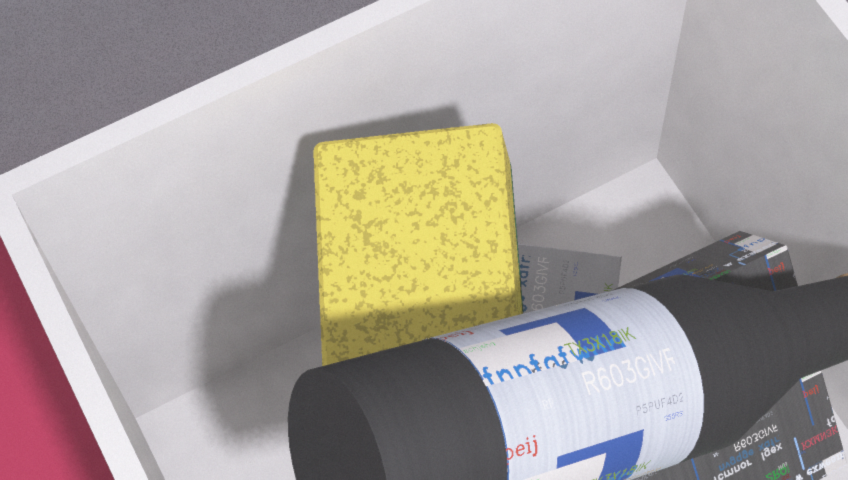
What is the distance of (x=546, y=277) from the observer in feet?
2.27

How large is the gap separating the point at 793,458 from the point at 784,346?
106 millimetres

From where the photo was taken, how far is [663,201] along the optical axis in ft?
2.57

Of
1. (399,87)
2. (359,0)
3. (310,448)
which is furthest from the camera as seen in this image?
(359,0)

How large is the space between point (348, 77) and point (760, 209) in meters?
0.21

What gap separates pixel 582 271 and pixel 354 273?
0.535ft

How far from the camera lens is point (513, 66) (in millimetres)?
648

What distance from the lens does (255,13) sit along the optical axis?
184.4 centimetres

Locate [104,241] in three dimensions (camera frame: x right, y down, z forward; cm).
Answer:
(-12.0, 0.1, 60.2)

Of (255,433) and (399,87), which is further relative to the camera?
(255,433)

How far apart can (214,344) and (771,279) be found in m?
0.26

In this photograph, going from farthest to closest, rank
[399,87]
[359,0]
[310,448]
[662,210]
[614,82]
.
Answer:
[359,0] → [662,210] → [614,82] → [399,87] → [310,448]

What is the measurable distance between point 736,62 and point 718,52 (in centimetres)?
1.4

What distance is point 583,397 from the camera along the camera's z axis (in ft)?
1.57

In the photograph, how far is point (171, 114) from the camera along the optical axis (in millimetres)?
560

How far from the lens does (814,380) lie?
61.7 centimetres

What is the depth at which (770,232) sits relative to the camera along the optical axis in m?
0.70

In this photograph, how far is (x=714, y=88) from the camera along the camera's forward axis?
69.0cm

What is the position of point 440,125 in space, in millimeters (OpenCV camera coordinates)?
(7, -47, 658)

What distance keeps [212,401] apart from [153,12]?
1176mm

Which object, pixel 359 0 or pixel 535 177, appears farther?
pixel 359 0

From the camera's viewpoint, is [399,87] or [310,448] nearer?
[310,448]

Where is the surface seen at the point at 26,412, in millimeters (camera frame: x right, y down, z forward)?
(-185, 80, 748)
